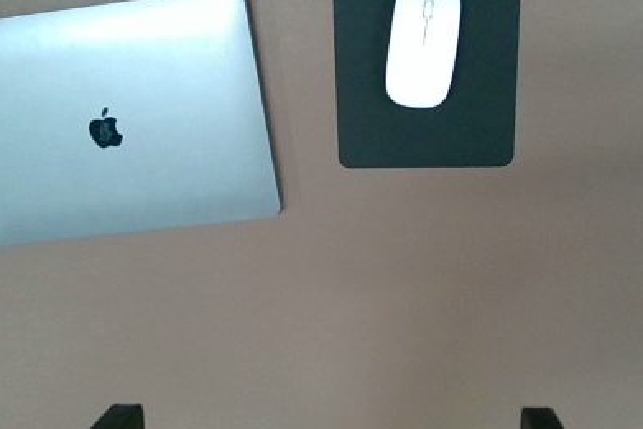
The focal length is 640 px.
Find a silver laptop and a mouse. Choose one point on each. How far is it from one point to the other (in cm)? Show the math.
Silver laptop: at (97, 119), depth ~ 59.0 cm
Mouse: at (426, 12), depth ~ 53.7 cm
Difference across the image ~ 31.2 cm
Depth difference = 59.0 - 53.7 = 5.3 cm
Straight-line distance = sqrt(difference across the image**2 + depth difference**2) = sqrt(31.2**2 + 5.3**2) = 31.6 cm
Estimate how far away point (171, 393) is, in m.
0.690
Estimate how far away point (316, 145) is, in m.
0.602
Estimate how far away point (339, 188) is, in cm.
61.5
